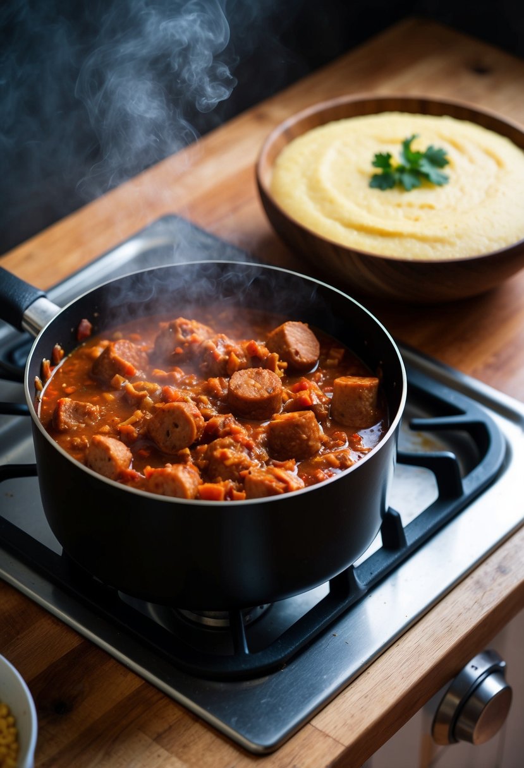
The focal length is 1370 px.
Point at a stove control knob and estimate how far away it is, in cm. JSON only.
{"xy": [474, 703], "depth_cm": 69.0}
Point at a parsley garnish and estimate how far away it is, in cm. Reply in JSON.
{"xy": [409, 167], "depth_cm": 87.3}
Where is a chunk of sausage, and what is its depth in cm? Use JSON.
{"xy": [270, 482], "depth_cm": 63.3}
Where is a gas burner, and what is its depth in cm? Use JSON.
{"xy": [222, 617], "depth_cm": 68.6}
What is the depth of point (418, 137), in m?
0.919
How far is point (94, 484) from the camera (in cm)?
61.1
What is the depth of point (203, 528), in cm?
60.5
